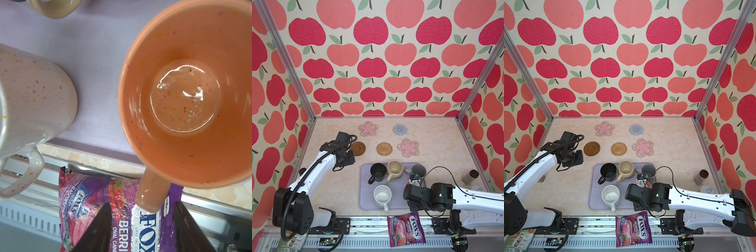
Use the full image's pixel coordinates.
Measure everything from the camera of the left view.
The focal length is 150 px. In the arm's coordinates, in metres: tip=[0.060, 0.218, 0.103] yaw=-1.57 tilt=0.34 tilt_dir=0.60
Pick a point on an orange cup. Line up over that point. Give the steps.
Orange cup: pixel (210, 91)
Spot straight below the gripper: (142, 203)
Gap right in the image ≈ 0.053 m
Gap up in the image ≈ 0.072 m
Image right, in the arm's axes = (cos(yaw), sin(yaw)) = (cos(-1.57), sin(-1.57)) = (0.001, -1.000)
Image up, in the arm's axes = (-sin(yaw), cos(yaw)) = (1.000, 0.001)
Move = gap right × image right + gap up × image up = 0.053 × (0.001, -1.000) + 0.072 × (1.000, 0.001) = (0.072, -0.053) m
Target = tip + move = (0.060, 0.218) + (0.072, -0.053) = (0.132, 0.165) m
Distance to move = √(0.072² + (-0.053)²) = 0.089 m
Lined up before the move (within 0.02 m)? 0.089 ≥ 0.02, so no
